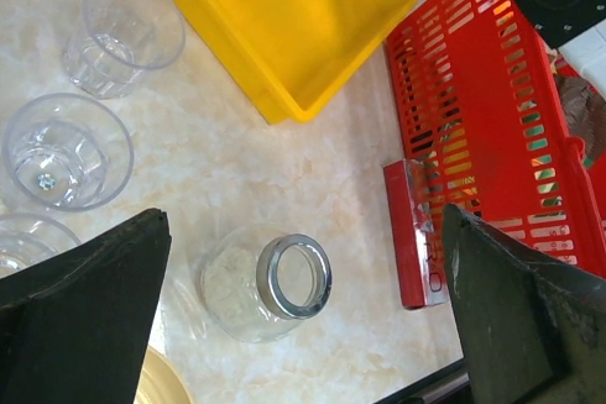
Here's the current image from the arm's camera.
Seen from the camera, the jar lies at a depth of 0.376 m.
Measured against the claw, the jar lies left.
